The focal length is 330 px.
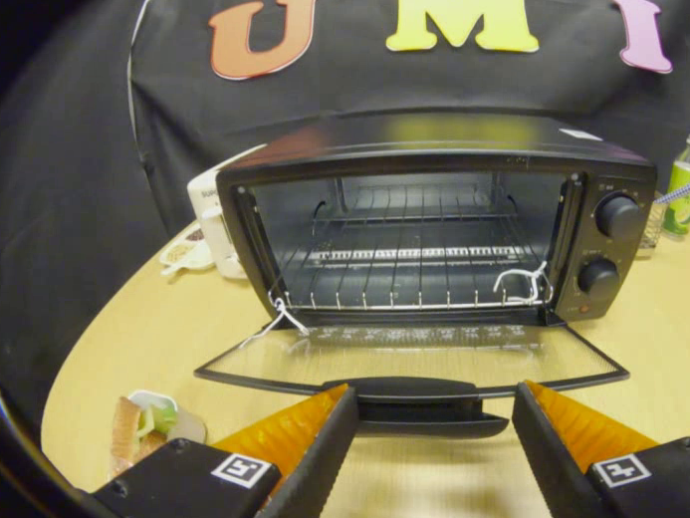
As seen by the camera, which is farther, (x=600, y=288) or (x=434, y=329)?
(x=434, y=329)

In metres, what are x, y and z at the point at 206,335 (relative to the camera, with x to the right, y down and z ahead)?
(-0.152, 0.087, 0.317)

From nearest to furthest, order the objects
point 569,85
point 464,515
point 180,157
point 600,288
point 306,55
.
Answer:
point 464,515
point 600,288
point 569,85
point 306,55
point 180,157

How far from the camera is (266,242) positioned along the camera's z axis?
9.67 inches

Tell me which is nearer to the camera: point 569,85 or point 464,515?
point 464,515

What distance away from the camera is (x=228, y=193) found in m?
0.216

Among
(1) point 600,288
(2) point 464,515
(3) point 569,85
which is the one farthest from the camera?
(3) point 569,85

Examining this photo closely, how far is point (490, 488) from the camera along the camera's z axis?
0.128 meters

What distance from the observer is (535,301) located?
228 mm

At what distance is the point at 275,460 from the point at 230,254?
0.318 meters

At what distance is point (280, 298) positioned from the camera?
0.273m

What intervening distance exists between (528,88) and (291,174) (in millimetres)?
611

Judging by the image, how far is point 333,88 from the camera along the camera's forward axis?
62.2 centimetres

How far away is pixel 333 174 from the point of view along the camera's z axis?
0.192m

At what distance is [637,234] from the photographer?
153 millimetres

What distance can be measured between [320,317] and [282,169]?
0.150 metres

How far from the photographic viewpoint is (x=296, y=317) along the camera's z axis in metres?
0.286

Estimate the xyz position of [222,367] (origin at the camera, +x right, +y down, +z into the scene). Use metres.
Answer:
(-0.118, 0.107, 0.270)

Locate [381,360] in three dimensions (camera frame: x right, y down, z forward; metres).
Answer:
(0.026, 0.092, 0.247)

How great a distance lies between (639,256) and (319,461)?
43.1cm

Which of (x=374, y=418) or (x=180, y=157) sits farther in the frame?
(x=180, y=157)

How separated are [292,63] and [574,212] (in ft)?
2.339

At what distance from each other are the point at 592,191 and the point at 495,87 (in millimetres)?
544
